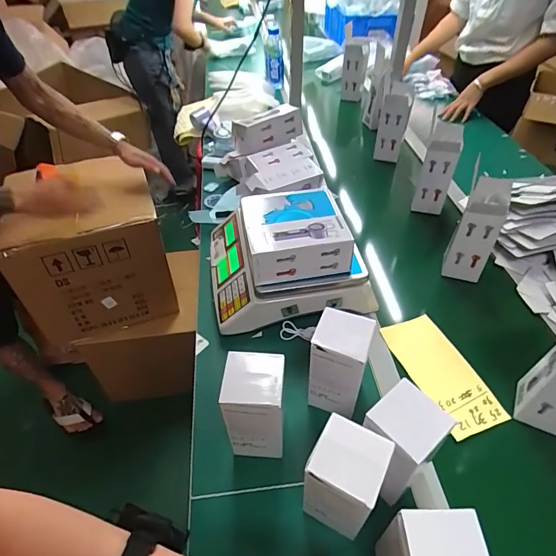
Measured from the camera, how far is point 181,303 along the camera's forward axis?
1.22 m

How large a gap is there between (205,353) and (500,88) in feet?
4.09

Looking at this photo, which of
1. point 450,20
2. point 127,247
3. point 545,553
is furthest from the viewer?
point 450,20

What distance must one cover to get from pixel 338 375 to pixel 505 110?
4.208 ft

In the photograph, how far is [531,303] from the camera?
0.74 m

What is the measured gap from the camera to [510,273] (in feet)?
2.67

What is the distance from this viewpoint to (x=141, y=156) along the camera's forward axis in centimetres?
101.6

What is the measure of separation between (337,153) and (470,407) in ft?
3.77

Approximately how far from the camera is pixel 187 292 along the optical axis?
122.9 cm

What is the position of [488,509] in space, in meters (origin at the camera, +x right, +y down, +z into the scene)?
(0.362, 0.398, 0.668)

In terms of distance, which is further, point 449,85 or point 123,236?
point 449,85

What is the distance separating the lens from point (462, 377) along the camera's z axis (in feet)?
2.10

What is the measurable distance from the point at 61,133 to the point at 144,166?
59.6cm

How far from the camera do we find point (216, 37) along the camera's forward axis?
6.136ft

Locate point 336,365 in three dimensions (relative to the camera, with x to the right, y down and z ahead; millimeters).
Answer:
(76, 113, 503)

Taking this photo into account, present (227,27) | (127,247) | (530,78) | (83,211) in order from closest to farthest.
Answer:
(83,211) < (127,247) < (530,78) < (227,27)

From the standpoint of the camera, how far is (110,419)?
1.32m

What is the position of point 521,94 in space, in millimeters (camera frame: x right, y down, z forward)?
(808, -607, 1289)

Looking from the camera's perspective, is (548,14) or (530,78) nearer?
(548,14)

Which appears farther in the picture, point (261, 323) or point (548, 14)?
point (548, 14)

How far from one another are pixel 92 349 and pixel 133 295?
9.29 inches

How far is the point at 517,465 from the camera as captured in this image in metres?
0.65

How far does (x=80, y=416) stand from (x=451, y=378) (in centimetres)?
120.6
